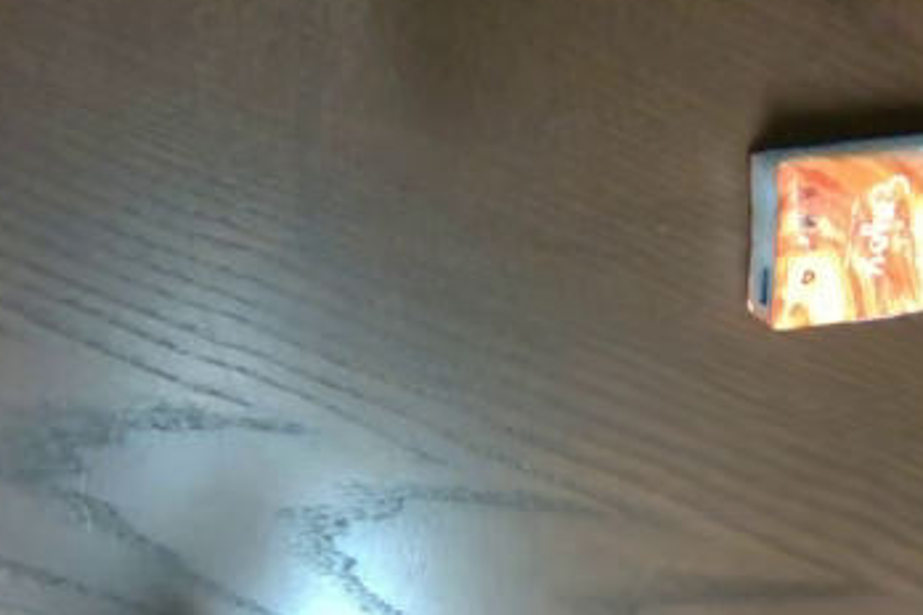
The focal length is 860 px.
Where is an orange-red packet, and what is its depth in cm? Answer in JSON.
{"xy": [871, 210], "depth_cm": 25.7}
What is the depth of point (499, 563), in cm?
30.5
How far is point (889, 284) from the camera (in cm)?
26.8
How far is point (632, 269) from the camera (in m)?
0.280
